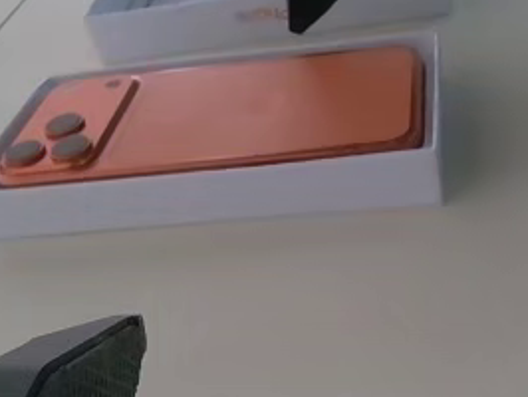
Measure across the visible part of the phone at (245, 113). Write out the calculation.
Actual size ≈ 15.9 cm
Edge pixels: (16, 136), (423, 96)
Size in the image = √((423 - 16)² + (136 - 96)²) = 409 px
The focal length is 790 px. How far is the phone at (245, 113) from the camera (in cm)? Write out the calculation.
Depth = focal length · actual size / size in the image = 790 · 15.9 / 409 = 30.7 cm
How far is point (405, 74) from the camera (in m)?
0.288
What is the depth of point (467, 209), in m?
0.263
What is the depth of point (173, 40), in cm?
38.9
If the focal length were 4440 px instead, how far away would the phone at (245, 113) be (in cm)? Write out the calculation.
Depth = focal length · actual size / size in the image = 4440 · 15.9 / 409 = 172.6 cm
